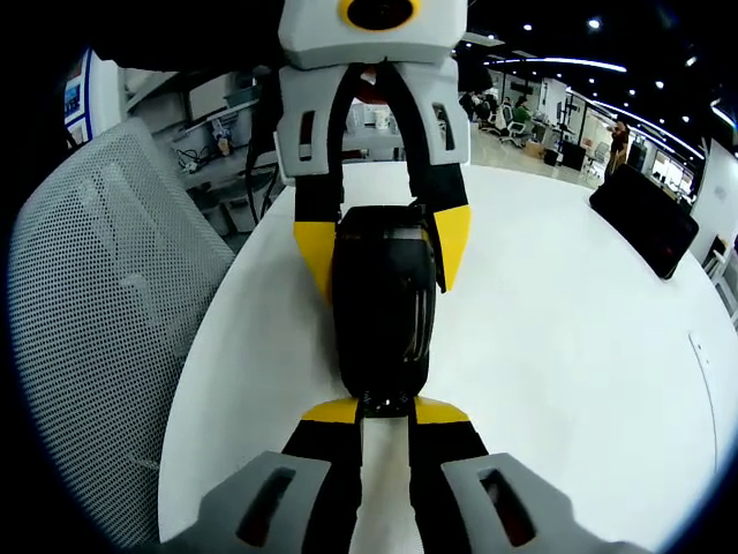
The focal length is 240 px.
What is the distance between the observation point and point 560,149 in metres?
2.935

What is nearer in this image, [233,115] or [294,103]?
[294,103]

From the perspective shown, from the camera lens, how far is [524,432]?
106 mm

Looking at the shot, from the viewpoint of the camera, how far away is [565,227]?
0.265 meters

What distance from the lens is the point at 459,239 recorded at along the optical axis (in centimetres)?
12.2

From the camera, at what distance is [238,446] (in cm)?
10.3

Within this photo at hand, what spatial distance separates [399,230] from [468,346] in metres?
0.098

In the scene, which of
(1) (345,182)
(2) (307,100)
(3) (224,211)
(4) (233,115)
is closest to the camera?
(2) (307,100)

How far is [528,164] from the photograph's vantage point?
2.781 metres

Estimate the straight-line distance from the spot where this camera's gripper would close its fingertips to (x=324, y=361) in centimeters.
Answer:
4.5

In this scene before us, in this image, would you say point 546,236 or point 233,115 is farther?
point 233,115

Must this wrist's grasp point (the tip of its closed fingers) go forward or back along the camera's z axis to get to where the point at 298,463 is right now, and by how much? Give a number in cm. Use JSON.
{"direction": "back", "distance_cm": 7.4}

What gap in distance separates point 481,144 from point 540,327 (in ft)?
13.843

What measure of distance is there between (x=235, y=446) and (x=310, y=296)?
12.5 centimetres

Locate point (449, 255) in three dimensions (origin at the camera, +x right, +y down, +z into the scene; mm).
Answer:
(38, -15, 125)

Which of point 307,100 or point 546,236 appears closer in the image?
point 307,100

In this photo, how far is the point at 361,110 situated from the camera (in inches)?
33.33

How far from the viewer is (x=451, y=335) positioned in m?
0.160

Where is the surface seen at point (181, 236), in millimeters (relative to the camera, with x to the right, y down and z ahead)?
(-184, -45, 172)

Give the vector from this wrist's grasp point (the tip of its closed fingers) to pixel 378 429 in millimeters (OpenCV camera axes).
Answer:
(-4, 18, -9)

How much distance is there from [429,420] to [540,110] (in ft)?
19.045

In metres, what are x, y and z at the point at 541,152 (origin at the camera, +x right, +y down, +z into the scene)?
(2.795, -2.235, 3.052)

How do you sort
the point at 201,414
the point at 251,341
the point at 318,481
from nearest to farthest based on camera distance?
the point at 318,481
the point at 201,414
the point at 251,341

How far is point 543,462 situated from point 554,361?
74mm

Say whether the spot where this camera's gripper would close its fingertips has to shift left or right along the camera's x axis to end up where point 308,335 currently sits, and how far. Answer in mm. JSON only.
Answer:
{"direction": "left", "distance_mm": 52}

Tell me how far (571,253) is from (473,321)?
18.3 centimetres

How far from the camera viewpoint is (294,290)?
193 millimetres
